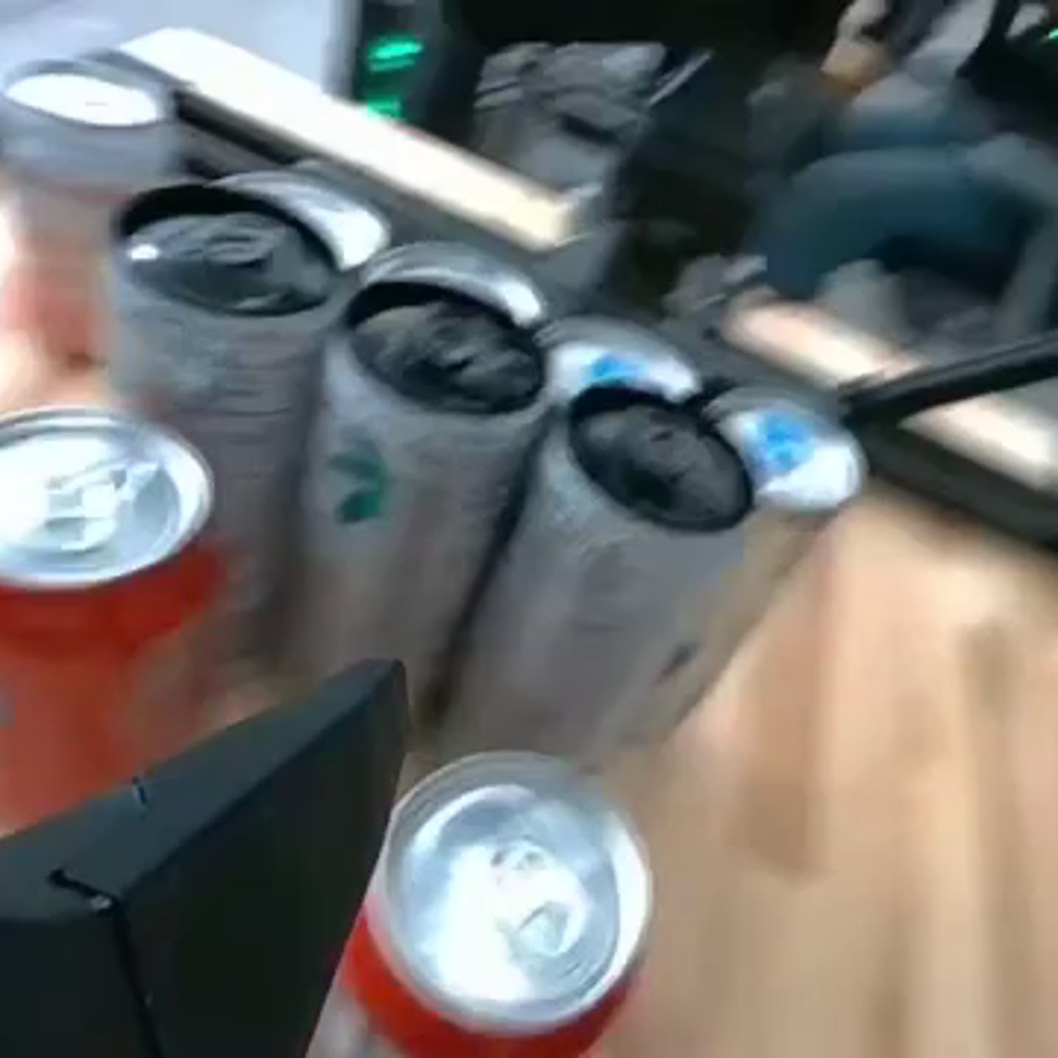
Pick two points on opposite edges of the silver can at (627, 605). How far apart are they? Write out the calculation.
Actual span ~ 5.4 cm
Opposite edges: (507, 555), (697, 634)
Apparent span = sqrt((697 - 507)**2 + (634 - 555)**2) = 206 px
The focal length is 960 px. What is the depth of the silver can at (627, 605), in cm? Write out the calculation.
Depth = focal length * actual span / apparent span = 960 * 5.4 / 206 = 25.2 cm
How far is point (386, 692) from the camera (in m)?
0.101
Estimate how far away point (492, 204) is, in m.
0.704
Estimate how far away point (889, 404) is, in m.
0.630
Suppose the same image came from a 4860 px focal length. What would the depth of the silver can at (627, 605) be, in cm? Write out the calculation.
Depth = focal length * actual span / apparent span = 4860 * 5.4 / 206 = 127.4 cm
